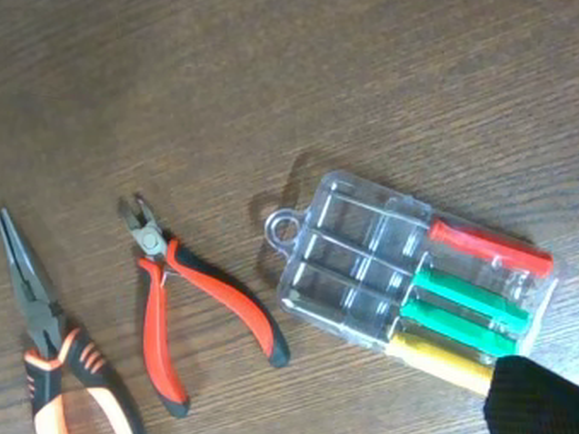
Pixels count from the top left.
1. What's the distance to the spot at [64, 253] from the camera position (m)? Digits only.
0.290
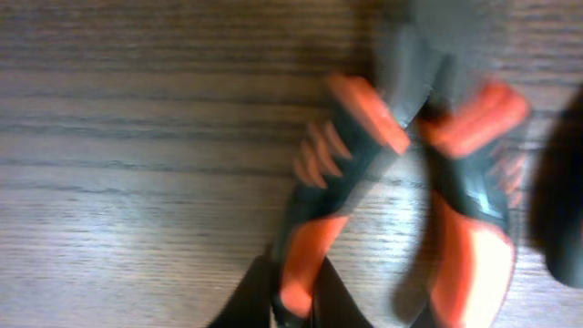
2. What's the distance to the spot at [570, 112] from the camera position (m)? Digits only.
0.070
